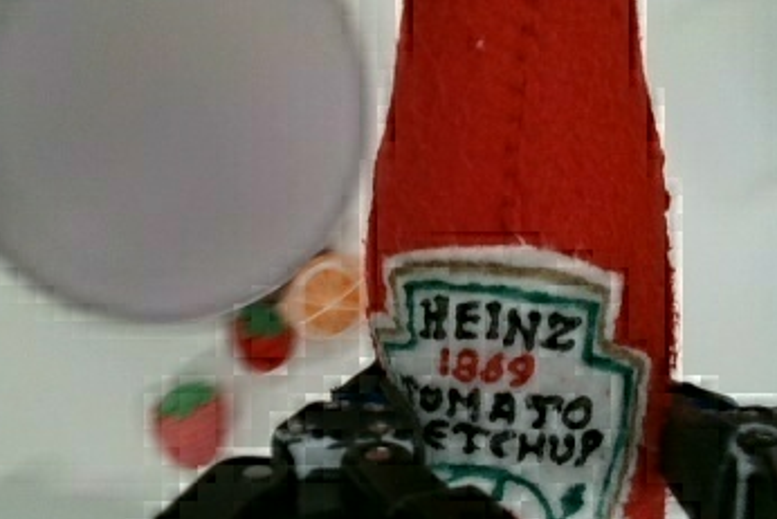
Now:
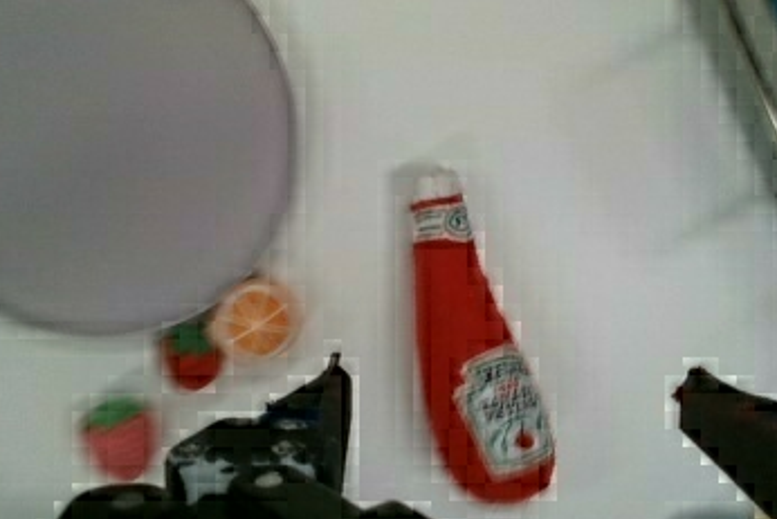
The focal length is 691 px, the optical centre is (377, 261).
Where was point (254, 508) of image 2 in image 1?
on the gripper
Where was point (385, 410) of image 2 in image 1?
hidden
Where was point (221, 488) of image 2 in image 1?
on the gripper
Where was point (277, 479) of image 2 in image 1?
on the gripper
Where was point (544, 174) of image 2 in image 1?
hidden
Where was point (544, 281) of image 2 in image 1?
hidden
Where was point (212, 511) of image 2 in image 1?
on the gripper
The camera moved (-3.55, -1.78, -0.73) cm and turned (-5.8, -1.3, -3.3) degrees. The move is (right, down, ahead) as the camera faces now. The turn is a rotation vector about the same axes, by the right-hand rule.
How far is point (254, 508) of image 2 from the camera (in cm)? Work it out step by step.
Same point in image 1: it moves with the camera, so can't triangulate
Depth by eye ≈ 9.7 cm
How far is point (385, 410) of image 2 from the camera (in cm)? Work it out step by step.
Same point in image 1: hidden, so can't triangulate
Depth by eye ≈ 43.8 cm
